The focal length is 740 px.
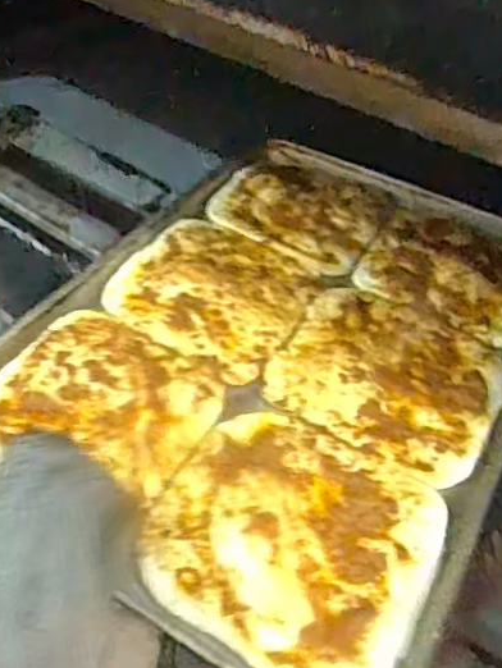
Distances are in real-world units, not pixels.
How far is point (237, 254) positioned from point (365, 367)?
202 mm

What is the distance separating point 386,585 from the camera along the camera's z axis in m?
0.516

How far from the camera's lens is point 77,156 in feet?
3.001

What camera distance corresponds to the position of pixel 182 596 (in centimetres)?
49.1

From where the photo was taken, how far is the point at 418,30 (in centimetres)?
46.2

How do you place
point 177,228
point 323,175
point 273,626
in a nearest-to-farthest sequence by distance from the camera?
1. point 273,626
2. point 177,228
3. point 323,175

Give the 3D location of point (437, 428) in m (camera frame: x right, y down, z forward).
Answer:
(0.154, 0.077, 0.629)

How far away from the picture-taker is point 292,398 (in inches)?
24.79

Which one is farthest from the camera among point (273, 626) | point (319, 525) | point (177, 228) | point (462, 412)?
point (177, 228)

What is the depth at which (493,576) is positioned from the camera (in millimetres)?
720

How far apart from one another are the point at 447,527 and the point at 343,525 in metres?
0.077

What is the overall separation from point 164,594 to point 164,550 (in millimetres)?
30

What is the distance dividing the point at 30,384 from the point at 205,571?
0.212m

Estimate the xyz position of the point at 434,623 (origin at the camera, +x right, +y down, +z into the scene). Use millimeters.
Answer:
(116, 184, 492)

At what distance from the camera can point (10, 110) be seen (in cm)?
101.5

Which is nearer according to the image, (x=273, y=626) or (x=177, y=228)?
(x=273, y=626)

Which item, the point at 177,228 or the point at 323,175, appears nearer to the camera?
the point at 177,228

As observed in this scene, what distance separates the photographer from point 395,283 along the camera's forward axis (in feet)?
2.507

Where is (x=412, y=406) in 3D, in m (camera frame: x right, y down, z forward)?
(0.138, 0.061, 0.643)

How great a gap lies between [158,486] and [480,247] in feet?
1.574

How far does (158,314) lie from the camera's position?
26.79 inches

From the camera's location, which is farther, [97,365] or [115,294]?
[115,294]

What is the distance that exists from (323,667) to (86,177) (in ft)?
2.068
